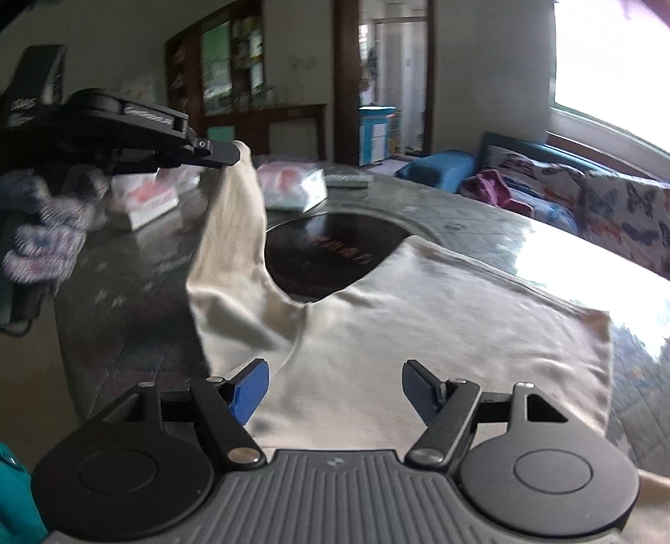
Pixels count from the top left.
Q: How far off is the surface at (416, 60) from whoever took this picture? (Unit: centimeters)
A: 305.2
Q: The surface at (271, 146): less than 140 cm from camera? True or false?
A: false
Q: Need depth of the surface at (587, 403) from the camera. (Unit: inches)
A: 7.2
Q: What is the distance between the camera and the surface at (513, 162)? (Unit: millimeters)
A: 1411
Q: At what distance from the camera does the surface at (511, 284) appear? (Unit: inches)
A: 12.7
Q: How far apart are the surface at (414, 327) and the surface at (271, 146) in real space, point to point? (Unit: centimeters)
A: 262.6
